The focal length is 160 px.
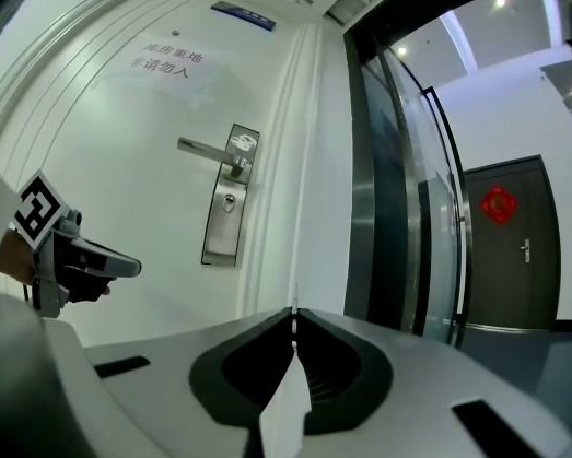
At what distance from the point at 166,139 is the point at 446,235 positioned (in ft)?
3.34

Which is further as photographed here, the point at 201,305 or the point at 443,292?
the point at 443,292

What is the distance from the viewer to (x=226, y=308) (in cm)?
32.4

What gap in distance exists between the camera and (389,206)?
44.8 cm

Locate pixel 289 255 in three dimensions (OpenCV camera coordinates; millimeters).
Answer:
(7, 56, 349)

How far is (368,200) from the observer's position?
446 millimetres

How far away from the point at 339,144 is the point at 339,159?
0.06 m

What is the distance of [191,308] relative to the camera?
29.1 centimetres

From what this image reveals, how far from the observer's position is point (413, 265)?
1.120ft

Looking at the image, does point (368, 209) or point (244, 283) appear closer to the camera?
point (244, 283)

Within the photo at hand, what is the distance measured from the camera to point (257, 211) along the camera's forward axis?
1.141 ft

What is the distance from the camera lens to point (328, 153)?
1.501ft

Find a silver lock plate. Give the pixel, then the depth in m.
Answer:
(229, 197), 0.339 m

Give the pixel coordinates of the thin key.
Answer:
(295,307)

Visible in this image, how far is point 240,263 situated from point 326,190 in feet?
0.96

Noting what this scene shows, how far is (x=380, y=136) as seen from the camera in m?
0.48

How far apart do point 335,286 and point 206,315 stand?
0.33 m

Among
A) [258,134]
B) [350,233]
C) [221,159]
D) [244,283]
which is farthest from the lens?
[350,233]

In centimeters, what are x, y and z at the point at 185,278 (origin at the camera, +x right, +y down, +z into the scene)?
(-20.0, 9.6, 29.4)
